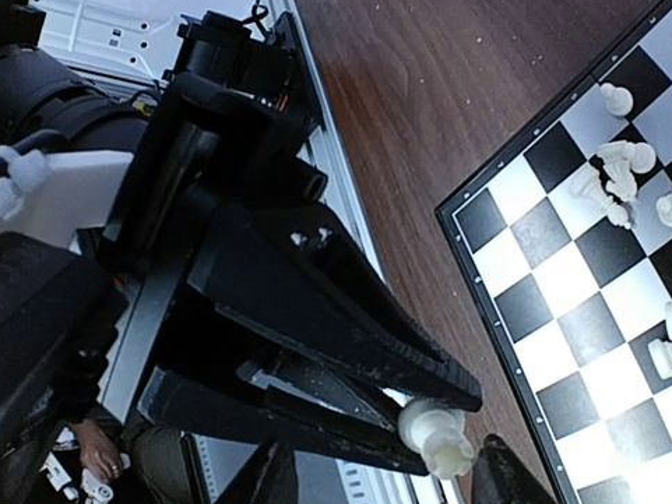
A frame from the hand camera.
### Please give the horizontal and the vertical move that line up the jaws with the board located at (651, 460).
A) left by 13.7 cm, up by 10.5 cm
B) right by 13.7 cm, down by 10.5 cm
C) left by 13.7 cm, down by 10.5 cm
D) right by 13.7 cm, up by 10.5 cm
B

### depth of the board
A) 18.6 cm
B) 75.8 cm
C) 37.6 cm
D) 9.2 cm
A

